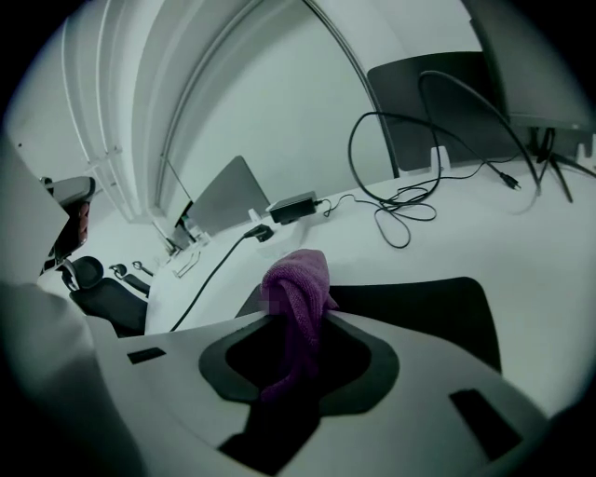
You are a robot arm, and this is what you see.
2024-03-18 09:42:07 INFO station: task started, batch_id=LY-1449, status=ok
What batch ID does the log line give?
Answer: LY-1449
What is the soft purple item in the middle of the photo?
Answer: A purple cloth
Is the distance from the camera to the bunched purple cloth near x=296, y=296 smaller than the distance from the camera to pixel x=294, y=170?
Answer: Yes
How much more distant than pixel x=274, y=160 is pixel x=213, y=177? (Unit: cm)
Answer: That's about 27.2 centimeters.
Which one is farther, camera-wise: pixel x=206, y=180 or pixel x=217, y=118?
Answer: Pixel x=206, y=180 sits farther back.
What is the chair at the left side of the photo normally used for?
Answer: Sitting on
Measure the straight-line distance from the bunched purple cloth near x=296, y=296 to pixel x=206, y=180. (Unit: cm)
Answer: Somewhere around 133.0 centimeters.
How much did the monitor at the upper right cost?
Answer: I can't tell the monitor's price from the photo.
